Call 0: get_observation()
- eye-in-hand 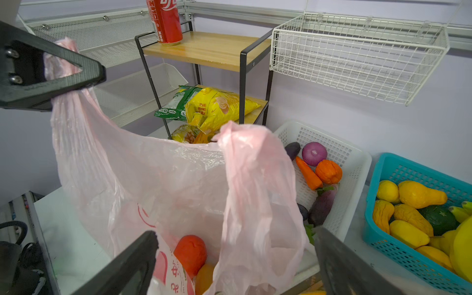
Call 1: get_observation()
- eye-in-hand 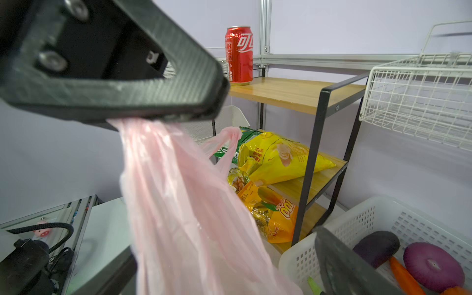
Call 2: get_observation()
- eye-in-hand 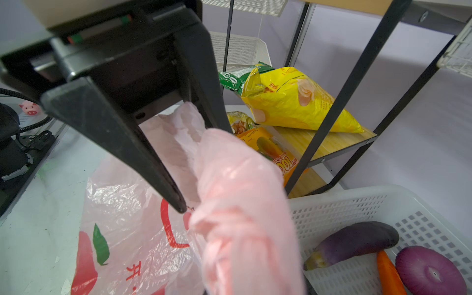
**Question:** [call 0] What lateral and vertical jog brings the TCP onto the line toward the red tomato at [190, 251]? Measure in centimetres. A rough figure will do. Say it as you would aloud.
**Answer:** Eight centimetres left; twenty-three centimetres down.

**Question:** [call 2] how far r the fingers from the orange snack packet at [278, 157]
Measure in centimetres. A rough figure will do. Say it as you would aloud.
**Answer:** Twenty-nine centimetres.

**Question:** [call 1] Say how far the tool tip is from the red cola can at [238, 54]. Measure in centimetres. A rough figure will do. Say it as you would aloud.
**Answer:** Thirty-six centimetres.

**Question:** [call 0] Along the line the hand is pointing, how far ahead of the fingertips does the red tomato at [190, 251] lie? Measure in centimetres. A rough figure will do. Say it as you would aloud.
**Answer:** Thirteen centimetres.

